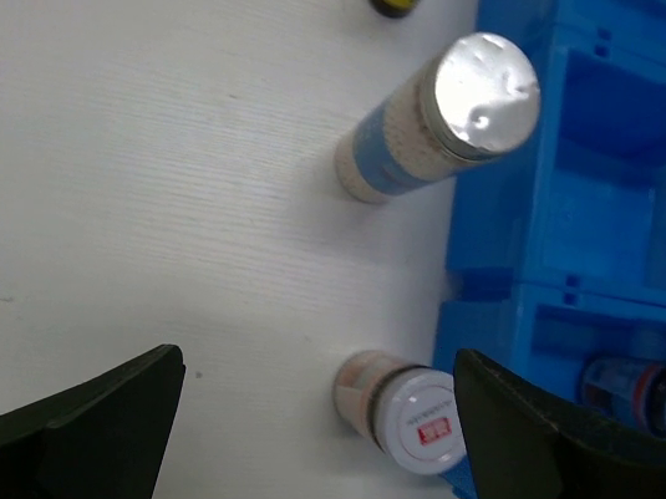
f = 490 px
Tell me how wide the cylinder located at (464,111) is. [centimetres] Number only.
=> 5.3
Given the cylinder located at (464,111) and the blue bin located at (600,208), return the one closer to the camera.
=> cylinder
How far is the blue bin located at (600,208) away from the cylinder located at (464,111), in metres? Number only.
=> 0.276
